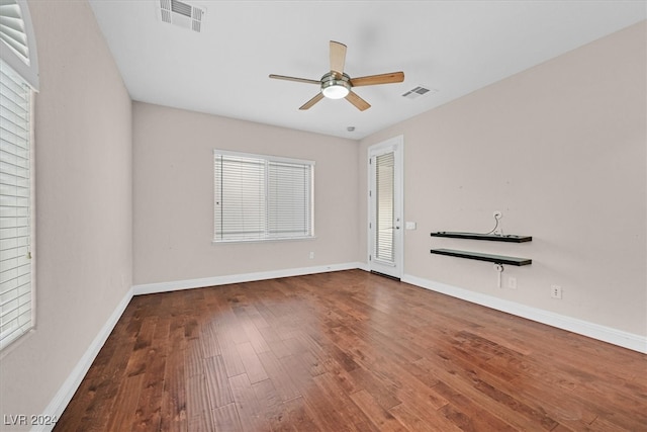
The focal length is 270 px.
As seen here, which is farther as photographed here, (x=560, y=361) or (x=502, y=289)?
(x=502, y=289)

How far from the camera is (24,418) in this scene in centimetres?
122

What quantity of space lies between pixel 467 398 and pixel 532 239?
7.01 ft

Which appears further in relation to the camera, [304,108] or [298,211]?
[298,211]

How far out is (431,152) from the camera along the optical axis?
4.20 m

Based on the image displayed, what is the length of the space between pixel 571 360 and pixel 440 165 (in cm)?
271

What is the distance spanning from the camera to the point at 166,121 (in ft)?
13.3

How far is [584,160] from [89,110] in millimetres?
4417

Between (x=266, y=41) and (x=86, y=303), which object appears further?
(x=266, y=41)

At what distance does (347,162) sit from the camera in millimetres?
5715

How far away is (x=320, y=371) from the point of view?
1988 mm

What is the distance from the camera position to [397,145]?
4.80 meters

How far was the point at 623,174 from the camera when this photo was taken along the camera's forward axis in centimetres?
242

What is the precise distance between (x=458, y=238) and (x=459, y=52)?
2.21 meters

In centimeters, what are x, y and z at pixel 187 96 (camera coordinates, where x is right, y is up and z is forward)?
(-186, 164, 371)

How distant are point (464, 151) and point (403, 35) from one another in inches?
75.3

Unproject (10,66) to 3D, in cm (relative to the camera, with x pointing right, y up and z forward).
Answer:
(-126, 60, 109)

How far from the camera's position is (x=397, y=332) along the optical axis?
105 inches

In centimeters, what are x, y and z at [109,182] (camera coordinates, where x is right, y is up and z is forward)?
(-210, 33, 266)

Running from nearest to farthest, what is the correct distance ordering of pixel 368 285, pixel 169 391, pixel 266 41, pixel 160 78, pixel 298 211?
pixel 169 391 → pixel 266 41 → pixel 160 78 → pixel 368 285 → pixel 298 211

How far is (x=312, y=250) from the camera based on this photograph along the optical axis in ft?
17.4

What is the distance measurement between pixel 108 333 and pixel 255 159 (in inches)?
123

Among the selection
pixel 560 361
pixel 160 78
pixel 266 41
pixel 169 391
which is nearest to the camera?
pixel 169 391
